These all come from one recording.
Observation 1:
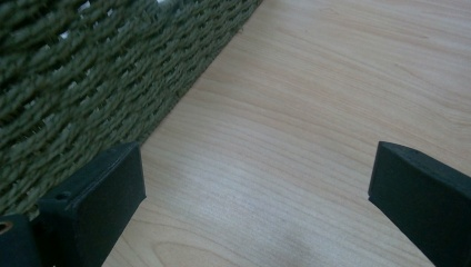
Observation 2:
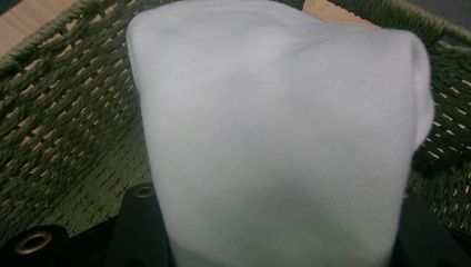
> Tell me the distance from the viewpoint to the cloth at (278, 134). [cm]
5.4 centimeters
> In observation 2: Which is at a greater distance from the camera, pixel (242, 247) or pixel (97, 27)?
Pixel (97, 27)
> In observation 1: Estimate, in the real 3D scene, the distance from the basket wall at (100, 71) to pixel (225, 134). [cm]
9.0 centimeters
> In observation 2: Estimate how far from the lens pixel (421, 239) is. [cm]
6.0 centimeters
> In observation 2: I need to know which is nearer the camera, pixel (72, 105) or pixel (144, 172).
Pixel (72, 105)
